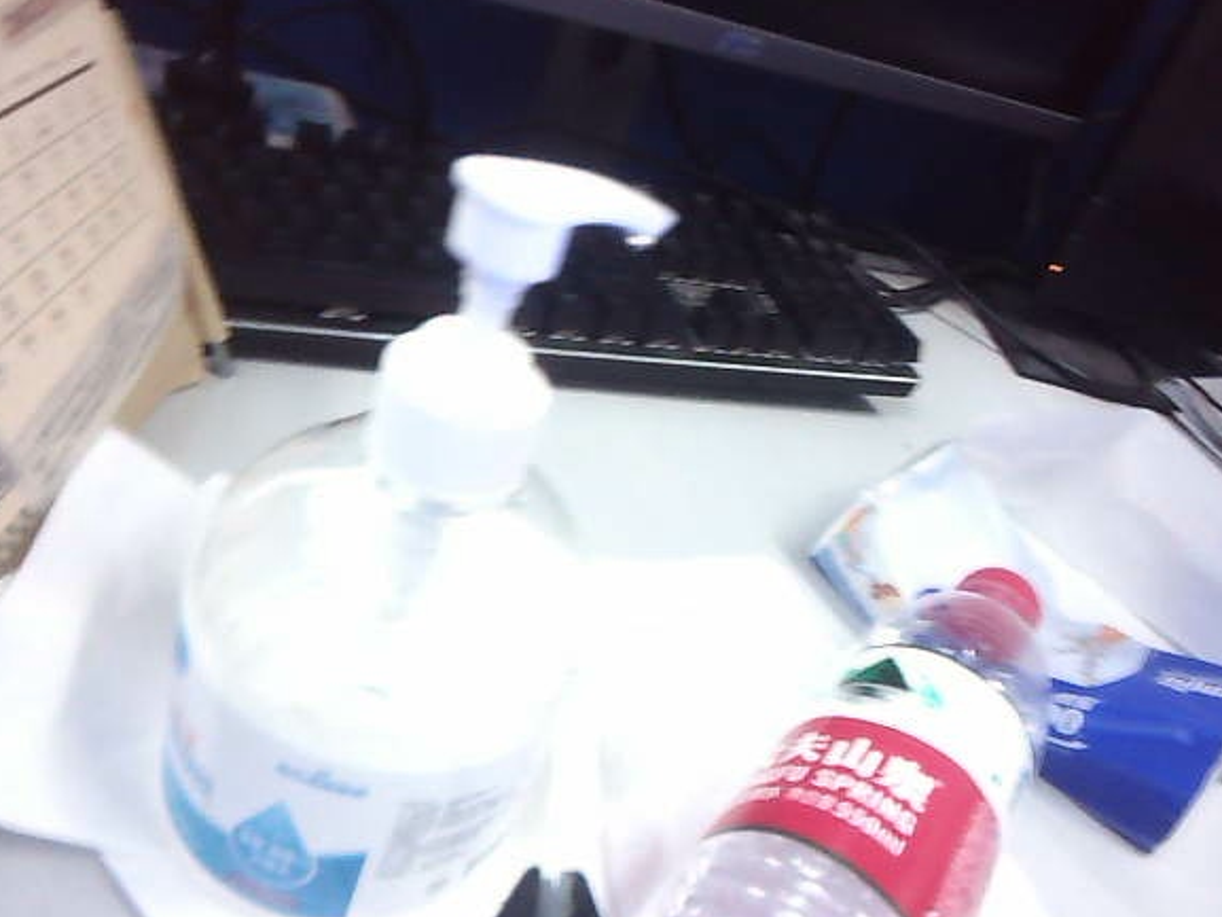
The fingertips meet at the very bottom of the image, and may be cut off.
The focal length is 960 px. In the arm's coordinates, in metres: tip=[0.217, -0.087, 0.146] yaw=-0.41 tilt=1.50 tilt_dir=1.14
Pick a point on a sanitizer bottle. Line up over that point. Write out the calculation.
Sanitizer bottle: at (371, 657)
Spot straight below the gripper: below the image
Error right in the image ≈ -0.029 m
Error up in the image ≈ 0.071 m
Image right, in the arm's axes = (cos(yaw), sin(yaw)) = (cos(-0.41), sin(-0.41)) = (0.917, -0.399)
Image up, in the arm's axes = (-sin(yaw), cos(yaw)) = (0.399, 0.917)
Move = error right × image right + error up × image up = -0.029 × (0.917, -0.399) + 0.071 × (0.399, 0.917) = (0.002, 0.077) m
Target = tip + move = (0.217, -0.087) + (0.002, 0.077) = (0.219, -0.010) m
Length of the move = √(0.002² + 0.077²) = 0.077 m
Lined up before moving (within 0.02 m)? 0.077 ≥ 0.02, so no
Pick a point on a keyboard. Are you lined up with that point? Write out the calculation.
Keyboard: at (752, 306)
Spot straight below the gripper: below the image
Error right in the image ≈ 0.085 m
Error up in the image ≈ 0.398 m
Image right, in the arm's axes = (cos(yaw), sin(yaw)) = (cos(-0.41), sin(-0.41)) = (0.917, -0.399)
Image up, in the arm's axes = (-sin(yaw), cos(yaw)) = (0.399, 0.917)
Move = error right × image right + error up × image up = 0.085 × (0.917, -0.399) + 0.398 × (0.399, 0.917) = (0.237, 0.331) m
Target = tip + move = (0.217, -0.087) + (0.237, 0.331) = (0.454, 0.244) m
Length of the move = √(0.237² + 0.331²) = 0.407 m
Lined up (within 0.02 m)? 0.407 ≥ 0.02, so no
